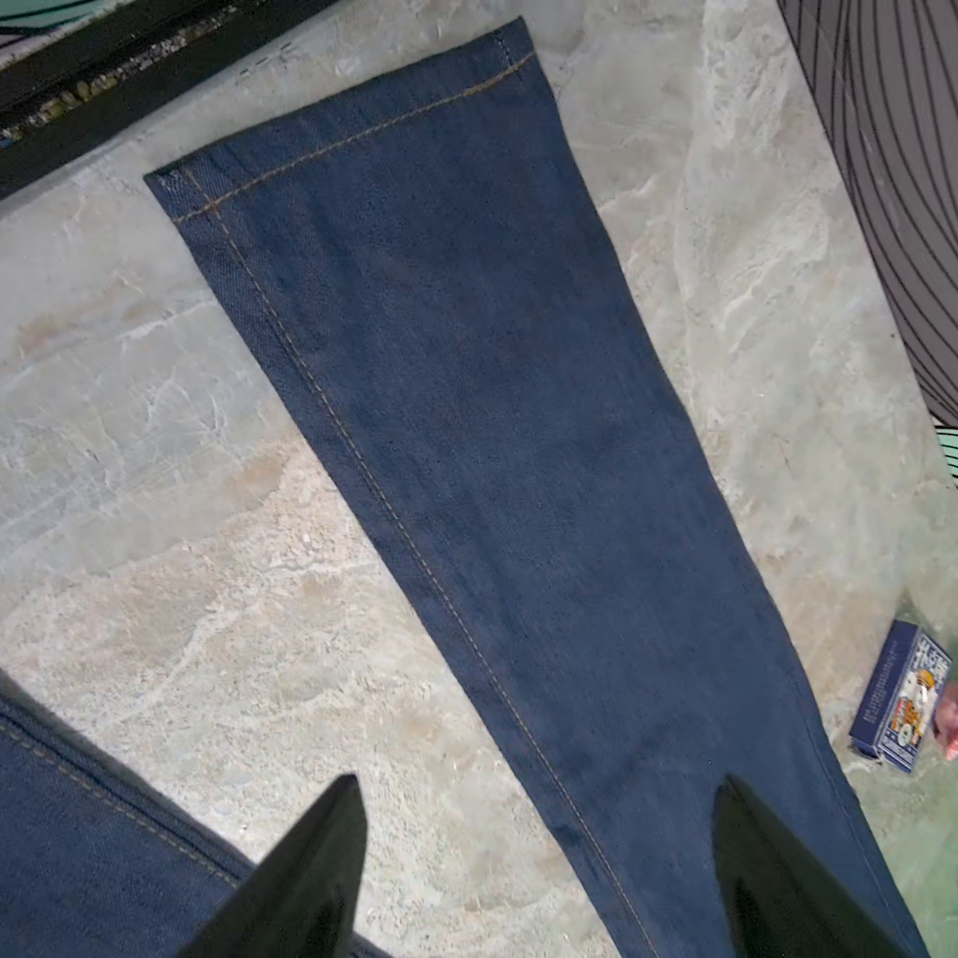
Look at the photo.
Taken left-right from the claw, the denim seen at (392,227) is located 5.6 cm to the left.
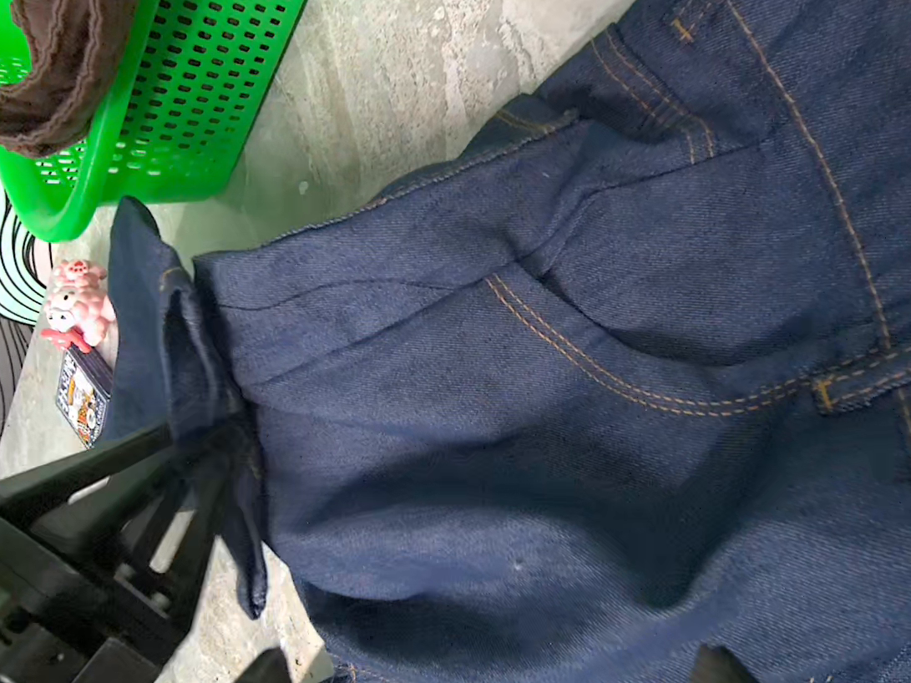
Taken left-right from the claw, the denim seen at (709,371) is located 7.8 cm to the right.
